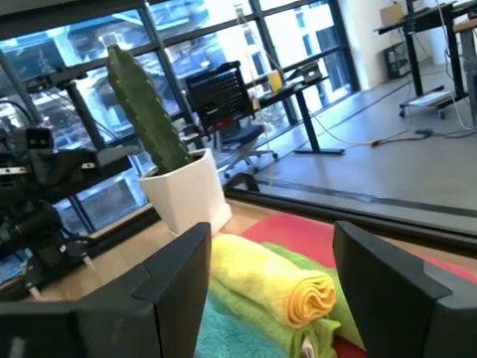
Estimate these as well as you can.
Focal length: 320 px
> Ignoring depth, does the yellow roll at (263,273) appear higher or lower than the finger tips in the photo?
In the photo, the yellow roll at (263,273) appears lower than the finger tips.
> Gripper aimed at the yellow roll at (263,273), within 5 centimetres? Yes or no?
No.
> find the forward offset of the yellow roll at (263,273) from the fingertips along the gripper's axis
14 centimetres.
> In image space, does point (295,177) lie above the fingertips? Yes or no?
Yes.
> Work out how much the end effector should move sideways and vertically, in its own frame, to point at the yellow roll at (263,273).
1 centimetre right and 12 centimetres down.
